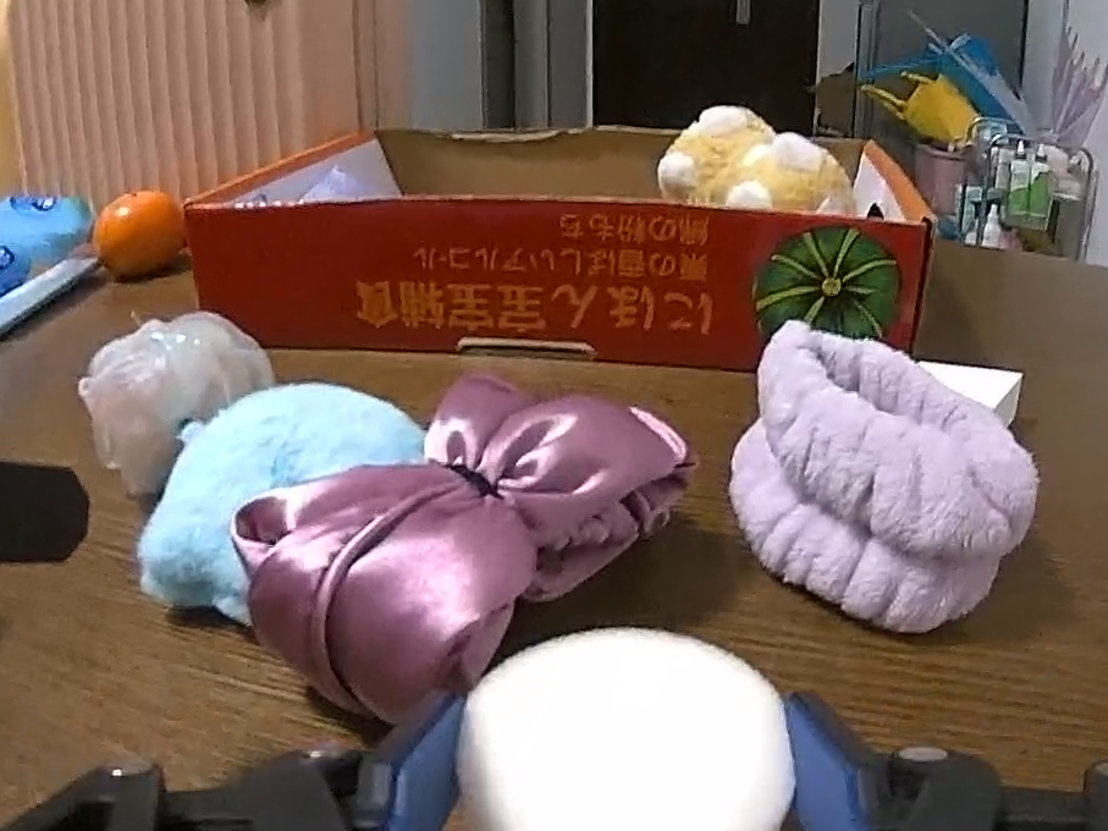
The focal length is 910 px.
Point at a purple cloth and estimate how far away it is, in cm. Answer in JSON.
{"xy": [389, 577], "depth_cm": 17.2}
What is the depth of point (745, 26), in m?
4.139
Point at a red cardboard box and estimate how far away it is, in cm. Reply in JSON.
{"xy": [511, 241], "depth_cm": 34.8}
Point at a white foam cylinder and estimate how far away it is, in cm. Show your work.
Pixel: (626, 765)
Edges: (462, 795), (790, 795)
Span in the image = 790 - 462 = 328 px
Real span ≈ 4.6 cm
Distance = focal length × real span / span in the image = 910 × 4.6 / 328 = 12.8 cm
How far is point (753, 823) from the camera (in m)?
0.117
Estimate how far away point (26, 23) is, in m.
0.494
